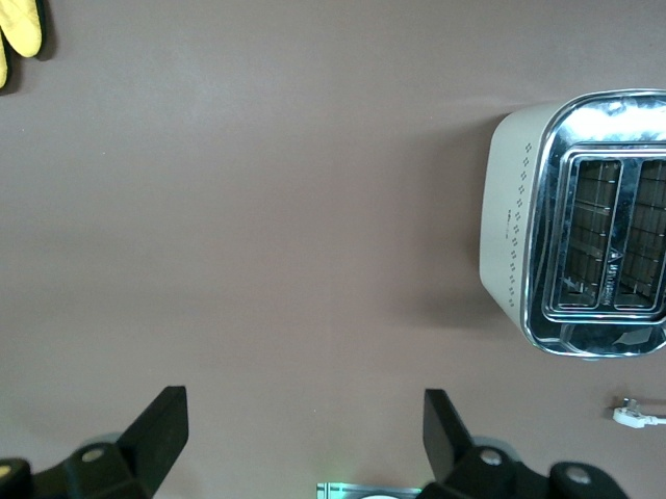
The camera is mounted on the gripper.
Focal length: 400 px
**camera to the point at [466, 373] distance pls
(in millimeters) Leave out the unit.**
606

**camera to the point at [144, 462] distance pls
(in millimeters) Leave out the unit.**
117

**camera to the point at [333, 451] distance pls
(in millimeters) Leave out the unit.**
660

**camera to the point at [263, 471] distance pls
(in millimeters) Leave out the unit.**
681

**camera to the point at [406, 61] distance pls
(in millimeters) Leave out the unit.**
502

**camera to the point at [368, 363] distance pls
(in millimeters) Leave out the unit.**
613

